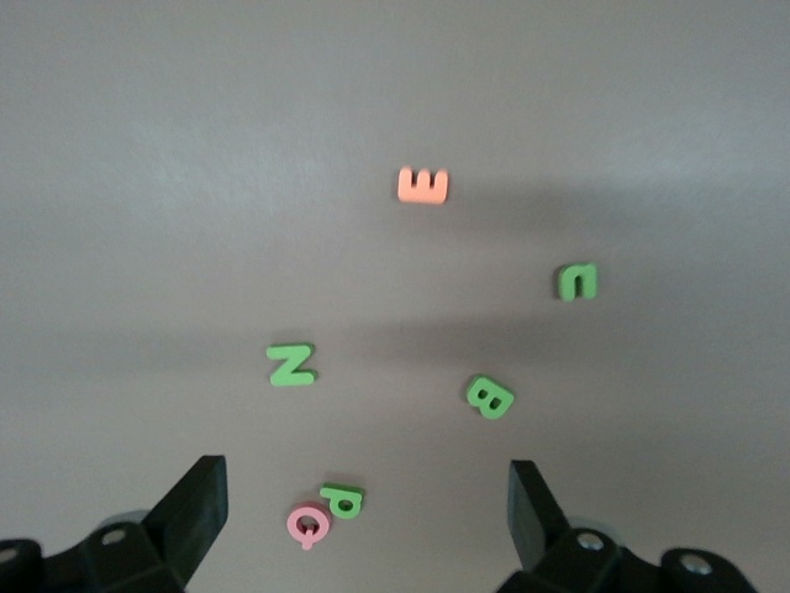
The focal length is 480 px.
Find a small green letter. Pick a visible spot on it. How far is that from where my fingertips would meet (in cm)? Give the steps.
Where the fingertips would meet: at (368, 482), depth ≈ 16.4 cm
Small green letter: at (343, 497), depth ≈ 36.4 cm
Ahead = object depth − fingertip depth = 36.4 − 16.4 = 20.0 cm
Right of the fingertips ≈ -3.2 cm
Down from the fingertips ≈ 8.7 cm
Distance = √(ahead² + right² + down²) = √(20.0² + (-3.2)² + 8.7²) = 22.0 cm
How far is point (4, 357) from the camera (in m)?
0.348
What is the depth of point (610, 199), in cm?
32.1
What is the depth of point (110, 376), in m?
0.351
